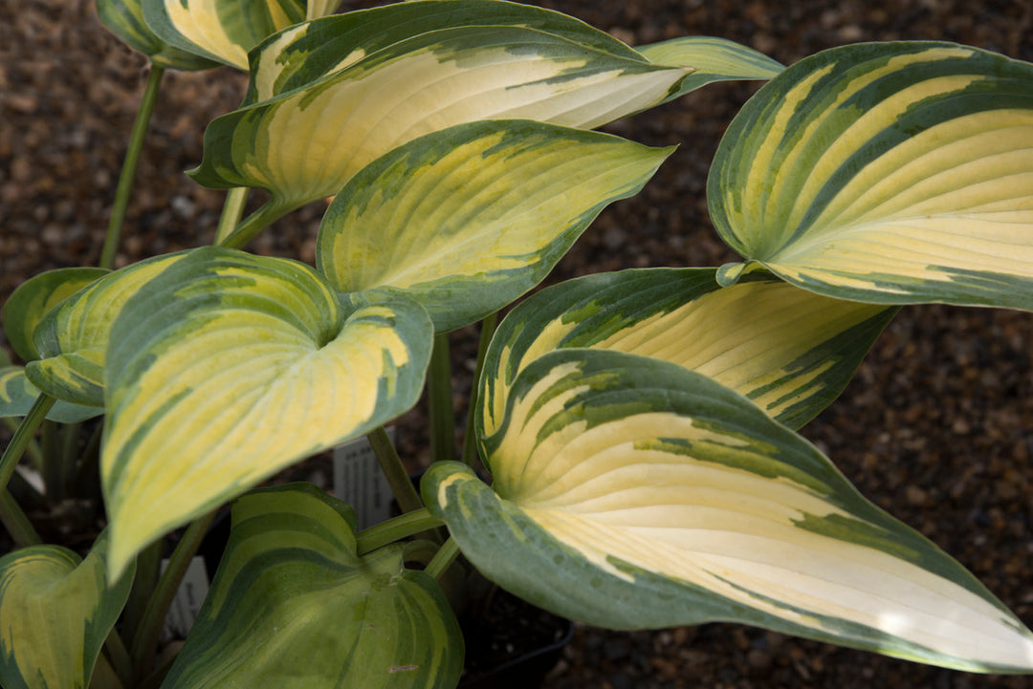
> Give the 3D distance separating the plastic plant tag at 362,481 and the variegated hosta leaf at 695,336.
194 millimeters
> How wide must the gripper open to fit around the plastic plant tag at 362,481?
23 millimeters
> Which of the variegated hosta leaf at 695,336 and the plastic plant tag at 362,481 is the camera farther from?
the plastic plant tag
